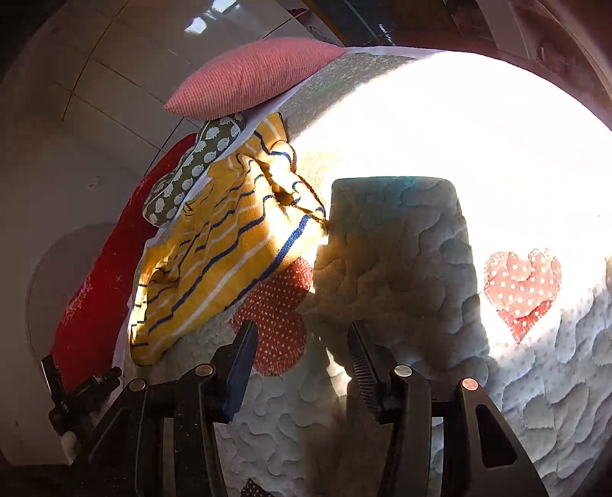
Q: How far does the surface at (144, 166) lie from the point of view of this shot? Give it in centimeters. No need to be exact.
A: About 189 cm.
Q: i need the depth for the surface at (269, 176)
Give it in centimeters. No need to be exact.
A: Roughly 23 cm.
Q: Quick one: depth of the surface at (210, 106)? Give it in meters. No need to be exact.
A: 0.39 m or so.
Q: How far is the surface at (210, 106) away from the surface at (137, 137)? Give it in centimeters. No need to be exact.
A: The distance is about 205 cm.
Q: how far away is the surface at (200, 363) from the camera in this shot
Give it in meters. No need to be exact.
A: It's 0.22 m away.
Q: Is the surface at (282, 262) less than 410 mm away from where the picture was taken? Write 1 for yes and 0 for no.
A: 1
